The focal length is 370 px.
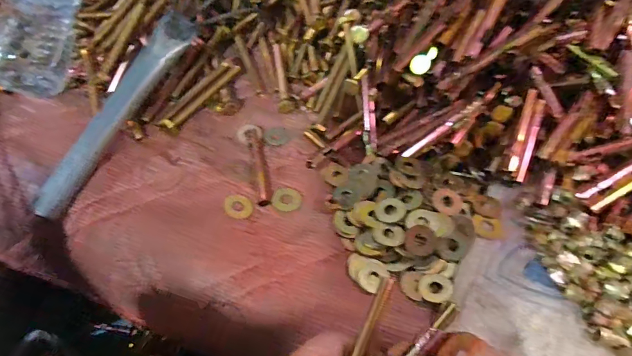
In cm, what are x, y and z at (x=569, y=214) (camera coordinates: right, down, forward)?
(20.9, 3.1, 32.7)

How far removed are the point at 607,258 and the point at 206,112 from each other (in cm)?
36.5

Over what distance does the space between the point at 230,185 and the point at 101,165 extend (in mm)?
114

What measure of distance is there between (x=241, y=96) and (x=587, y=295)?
347 millimetres

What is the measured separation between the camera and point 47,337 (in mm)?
608

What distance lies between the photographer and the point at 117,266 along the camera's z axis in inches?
11.79

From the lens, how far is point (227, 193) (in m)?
0.321

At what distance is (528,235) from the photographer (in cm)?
31.9

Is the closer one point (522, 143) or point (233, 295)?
point (233, 295)

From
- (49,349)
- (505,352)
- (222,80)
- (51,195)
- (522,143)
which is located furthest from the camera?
(49,349)

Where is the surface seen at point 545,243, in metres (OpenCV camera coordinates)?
(0.184, 0.053, 0.314)

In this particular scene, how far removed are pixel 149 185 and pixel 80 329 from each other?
0.527 meters

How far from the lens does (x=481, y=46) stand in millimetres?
335

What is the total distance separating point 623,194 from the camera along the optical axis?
33.1cm

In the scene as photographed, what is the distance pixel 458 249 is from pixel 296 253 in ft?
0.423

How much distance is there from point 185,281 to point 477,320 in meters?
0.224

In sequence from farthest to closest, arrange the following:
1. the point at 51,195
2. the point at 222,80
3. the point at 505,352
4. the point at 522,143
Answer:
the point at 222,80 → the point at 522,143 → the point at 51,195 → the point at 505,352

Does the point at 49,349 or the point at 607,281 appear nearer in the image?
the point at 607,281

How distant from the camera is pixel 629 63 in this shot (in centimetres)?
34.5

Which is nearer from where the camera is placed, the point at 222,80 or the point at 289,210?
the point at 289,210

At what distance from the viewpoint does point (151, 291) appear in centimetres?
29.8

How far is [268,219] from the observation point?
31.2cm

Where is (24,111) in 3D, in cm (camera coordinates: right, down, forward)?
(-27.3, -6.3, 33.1)
